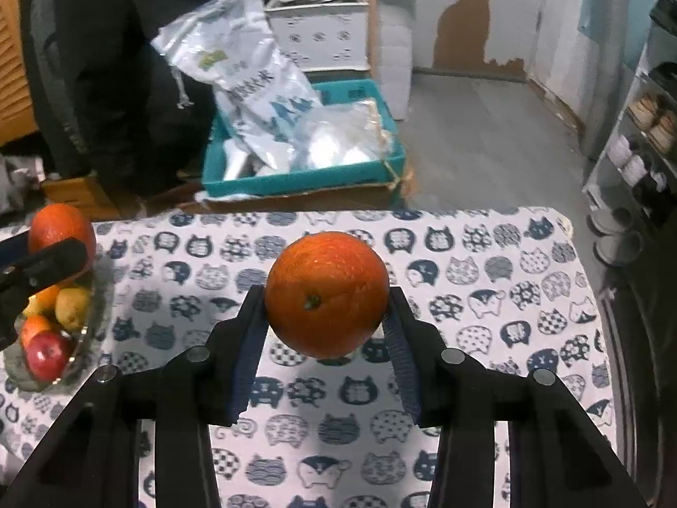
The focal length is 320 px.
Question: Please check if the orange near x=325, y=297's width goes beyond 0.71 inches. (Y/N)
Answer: Y

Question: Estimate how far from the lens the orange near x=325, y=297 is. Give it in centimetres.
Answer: 10.0

